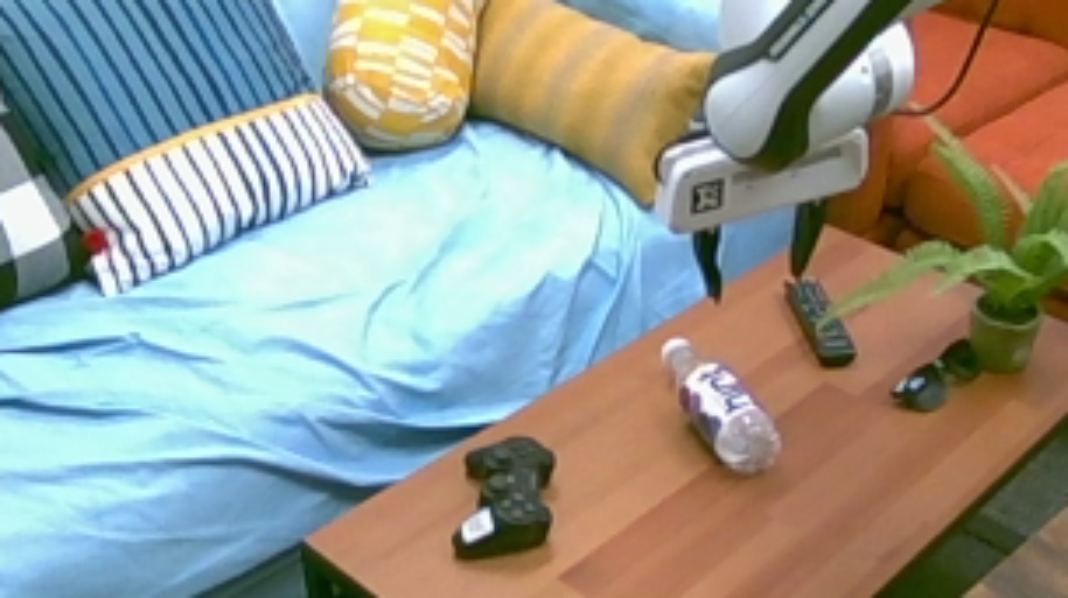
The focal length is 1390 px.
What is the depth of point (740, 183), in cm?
122.3
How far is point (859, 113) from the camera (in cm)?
106.2
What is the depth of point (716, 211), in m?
1.232
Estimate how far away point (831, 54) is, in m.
0.950
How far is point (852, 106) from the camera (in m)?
1.051
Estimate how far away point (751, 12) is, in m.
1.101
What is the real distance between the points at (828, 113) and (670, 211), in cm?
21.3
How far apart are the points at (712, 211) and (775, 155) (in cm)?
19.9
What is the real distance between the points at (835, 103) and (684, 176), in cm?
18.8
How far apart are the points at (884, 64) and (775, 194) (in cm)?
21.1
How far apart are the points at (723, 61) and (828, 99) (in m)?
0.083
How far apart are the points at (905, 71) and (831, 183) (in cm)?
20.3
